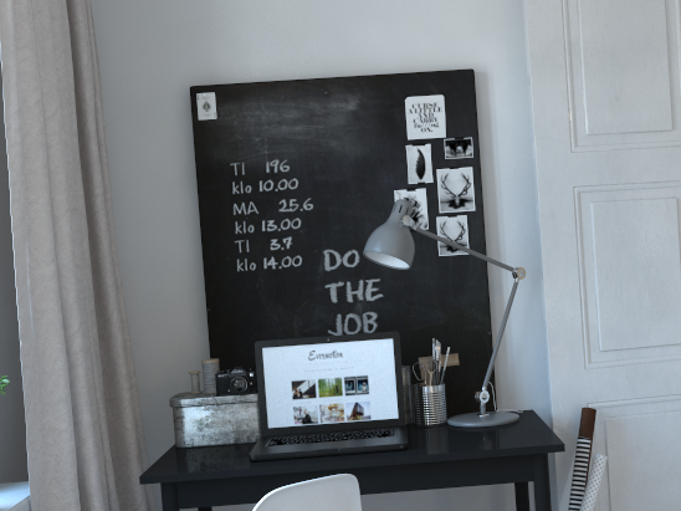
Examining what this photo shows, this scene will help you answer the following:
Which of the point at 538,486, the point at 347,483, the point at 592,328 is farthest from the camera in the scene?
the point at 592,328

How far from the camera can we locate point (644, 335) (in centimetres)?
361

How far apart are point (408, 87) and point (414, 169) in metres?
0.27

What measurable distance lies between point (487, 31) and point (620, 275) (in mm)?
943

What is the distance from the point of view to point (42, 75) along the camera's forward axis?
121 inches

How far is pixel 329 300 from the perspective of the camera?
3.72m

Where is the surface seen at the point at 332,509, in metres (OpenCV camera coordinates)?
(-0.02, 0.58, 2.53)

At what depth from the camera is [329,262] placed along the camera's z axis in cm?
372

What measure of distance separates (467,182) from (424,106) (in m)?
0.29

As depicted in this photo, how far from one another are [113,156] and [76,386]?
1.00 meters

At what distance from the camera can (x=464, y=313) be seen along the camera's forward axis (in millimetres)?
3698

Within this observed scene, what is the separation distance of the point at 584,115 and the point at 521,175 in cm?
31

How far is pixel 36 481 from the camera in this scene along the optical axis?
2.93 m

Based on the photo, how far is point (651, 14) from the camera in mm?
3616

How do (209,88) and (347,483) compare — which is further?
(209,88)

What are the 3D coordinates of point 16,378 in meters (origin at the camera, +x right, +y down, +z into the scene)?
(-0.98, 0.38, 3.45)

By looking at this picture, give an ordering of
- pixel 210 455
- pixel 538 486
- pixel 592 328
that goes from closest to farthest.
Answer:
pixel 538 486
pixel 210 455
pixel 592 328

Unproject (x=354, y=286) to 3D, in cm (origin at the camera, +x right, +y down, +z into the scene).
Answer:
(5, 10, 371)

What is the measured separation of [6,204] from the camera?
3488 millimetres

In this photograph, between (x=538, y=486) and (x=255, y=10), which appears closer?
(x=538, y=486)

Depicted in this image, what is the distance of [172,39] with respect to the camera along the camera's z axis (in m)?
3.79

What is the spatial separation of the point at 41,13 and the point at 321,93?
3.18ft

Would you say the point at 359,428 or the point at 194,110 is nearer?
the point at 359,428
